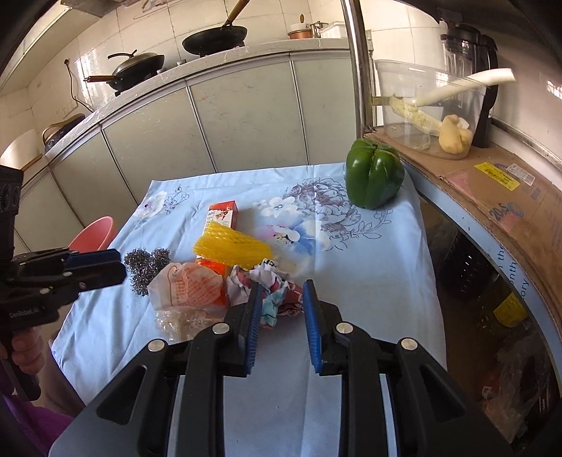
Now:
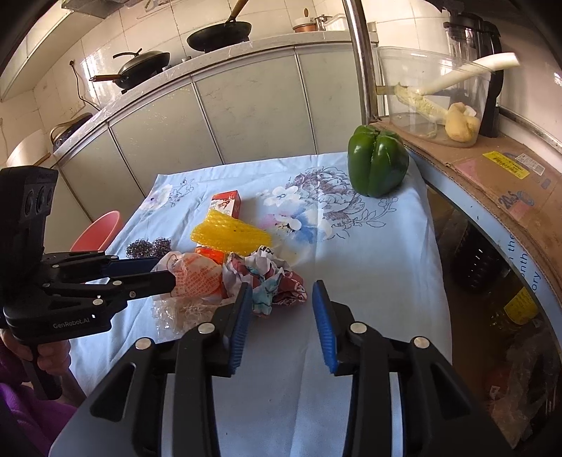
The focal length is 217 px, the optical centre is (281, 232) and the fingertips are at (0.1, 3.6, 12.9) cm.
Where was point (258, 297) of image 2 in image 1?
[264, 309]
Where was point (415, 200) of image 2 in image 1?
[409, 213]
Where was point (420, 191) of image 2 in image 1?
[414, 203]
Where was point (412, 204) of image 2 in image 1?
[407, 216]
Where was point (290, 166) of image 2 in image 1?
[287, 176]
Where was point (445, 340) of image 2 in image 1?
[440, 346]
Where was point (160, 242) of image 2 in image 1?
[159, 253]
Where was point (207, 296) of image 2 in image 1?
[208, 307]
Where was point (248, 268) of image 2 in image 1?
[254, 281]
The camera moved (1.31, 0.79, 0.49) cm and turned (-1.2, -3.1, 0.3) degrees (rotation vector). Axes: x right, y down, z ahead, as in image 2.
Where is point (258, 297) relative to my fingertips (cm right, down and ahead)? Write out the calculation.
Match in image 1: (264, 309)
Lens distortion: small
Without the rotation = (264, 309) rotated by (1.2, 3.1, -0.3) degrees = (276, 304)
Disparity in x = 276 − 258 = 18 px
Pixels from centre = 276 − 281 = -5 px
Depth = (focal length × move right − pixels from centre × move ahead) / disparity = (217 × 1.31 − (-5) × 0.49) / 18 = (284.27 − (-2.45)) / 18 = 286.72 / 18 = 15.9 cm
Right of the camera ≈ -1.8 cm
Down from the camera ≈ 5.0 cm
Offset = (right, down, depth) − fingertips = (-1.8, 5.0, 15.9) − (0.1, 3.6, 12.9) = (-1.9, 1.4, 3.0) cm
Between the fingers? no
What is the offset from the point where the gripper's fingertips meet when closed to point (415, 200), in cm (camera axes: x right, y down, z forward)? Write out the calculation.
Match in image 1: (409, 213)
Lens distortion: too large to triangulate
Estimated depth ≈ 22.8 cm
Right of the camera ≈ 16.4 cm
Down from the camera ≈ -3.8 cm
Offset = (right, down, depth) − fingertips = (16.4, -3.8, 22.8) − (0.1, 3.6, 12.9) = (16.3, -7.4, 9.9) cm
Between the fingers? no
